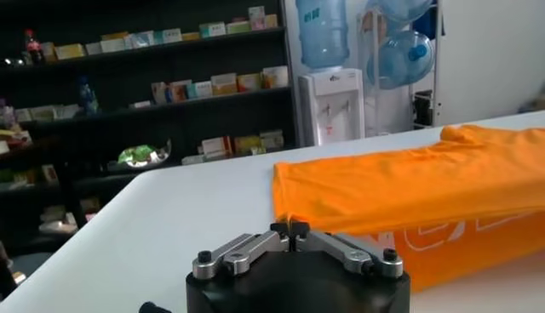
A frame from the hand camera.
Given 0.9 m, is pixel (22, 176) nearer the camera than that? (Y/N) N
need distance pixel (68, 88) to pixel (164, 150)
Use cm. About 71.0 cm apart.
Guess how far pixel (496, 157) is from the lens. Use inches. Estimated at 17.1 in.
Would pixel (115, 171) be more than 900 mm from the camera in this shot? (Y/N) Y
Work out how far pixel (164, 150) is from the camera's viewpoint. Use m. It's 1.863 m away.
